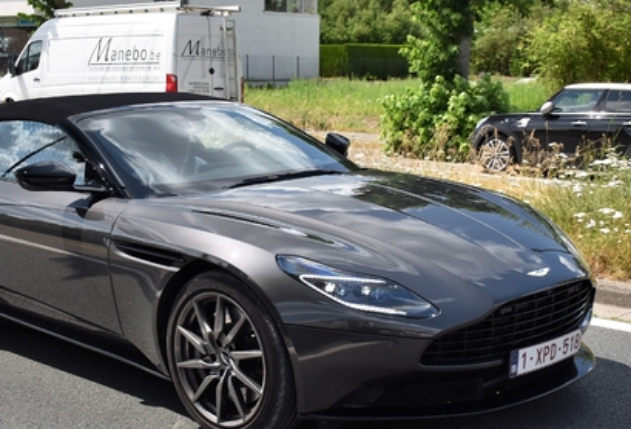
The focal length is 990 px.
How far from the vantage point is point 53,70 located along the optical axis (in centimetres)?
2157

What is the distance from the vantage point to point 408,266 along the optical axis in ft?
12.8

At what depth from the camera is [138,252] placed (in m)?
4.37

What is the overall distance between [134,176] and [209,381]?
112 centimetres

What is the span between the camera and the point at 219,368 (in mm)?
4122

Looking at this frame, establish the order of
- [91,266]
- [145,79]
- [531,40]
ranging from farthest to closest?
[531,40]
[145,79]
[91,266]

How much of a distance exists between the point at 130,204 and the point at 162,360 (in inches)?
29.0

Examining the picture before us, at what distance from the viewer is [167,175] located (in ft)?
15.8

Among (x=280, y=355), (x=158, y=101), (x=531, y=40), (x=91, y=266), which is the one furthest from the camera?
(x=531, y=40)

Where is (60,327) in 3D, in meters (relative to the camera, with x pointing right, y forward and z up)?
(-1.27, 4.87, -0.56)

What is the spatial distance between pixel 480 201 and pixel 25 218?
228cm

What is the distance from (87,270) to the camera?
4607mm

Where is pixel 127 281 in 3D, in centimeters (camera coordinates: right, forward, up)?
(-85, 441, -30)

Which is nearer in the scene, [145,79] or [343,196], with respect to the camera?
[343,196]

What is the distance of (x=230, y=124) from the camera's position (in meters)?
5.46

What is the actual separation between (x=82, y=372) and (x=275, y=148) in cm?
158

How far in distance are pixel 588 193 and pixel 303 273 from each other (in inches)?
184

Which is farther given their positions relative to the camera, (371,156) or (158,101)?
(371,156)

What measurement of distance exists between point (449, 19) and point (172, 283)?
13.4 meters

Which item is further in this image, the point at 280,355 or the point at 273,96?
the point at 273,96

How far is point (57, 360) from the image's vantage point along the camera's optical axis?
17.6ft

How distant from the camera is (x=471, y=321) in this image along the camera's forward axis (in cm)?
378

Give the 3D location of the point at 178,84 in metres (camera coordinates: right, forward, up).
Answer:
(-2.71, 19.44, 2.57)
